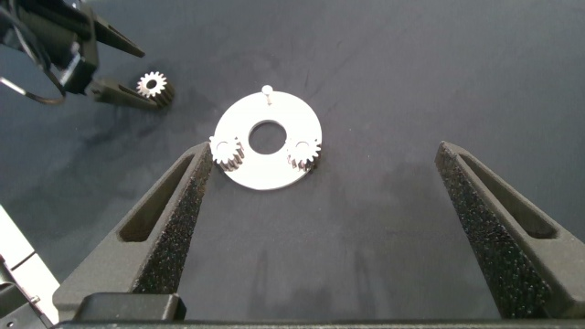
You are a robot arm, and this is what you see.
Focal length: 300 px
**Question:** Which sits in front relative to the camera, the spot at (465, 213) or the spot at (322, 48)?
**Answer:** the spot at (465, 213)

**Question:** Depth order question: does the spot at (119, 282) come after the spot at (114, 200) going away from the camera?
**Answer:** nope

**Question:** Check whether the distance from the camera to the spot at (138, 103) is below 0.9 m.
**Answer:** yep

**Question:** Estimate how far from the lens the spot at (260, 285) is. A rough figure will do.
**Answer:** around 0.32 m

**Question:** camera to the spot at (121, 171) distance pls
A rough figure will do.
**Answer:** around 0.38 m

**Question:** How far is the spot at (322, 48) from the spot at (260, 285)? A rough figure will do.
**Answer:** around 0.33 m

